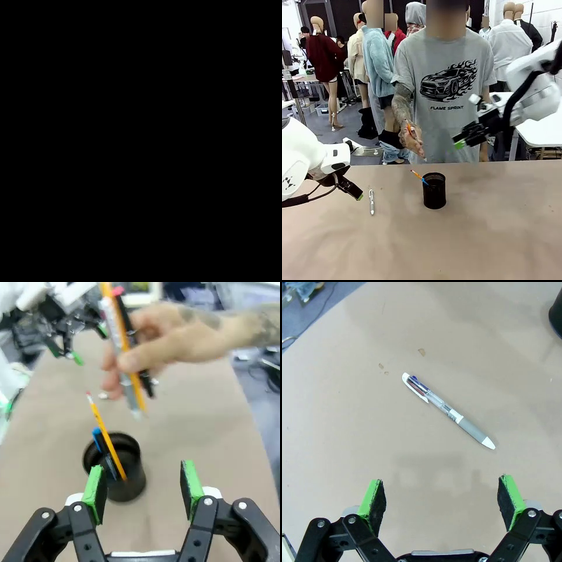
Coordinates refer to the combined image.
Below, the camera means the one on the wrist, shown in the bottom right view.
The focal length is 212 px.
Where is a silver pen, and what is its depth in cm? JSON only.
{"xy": [449, 411], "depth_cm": 24.2}
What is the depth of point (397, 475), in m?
0.251
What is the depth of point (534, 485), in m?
0.226
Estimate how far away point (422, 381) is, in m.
0.260
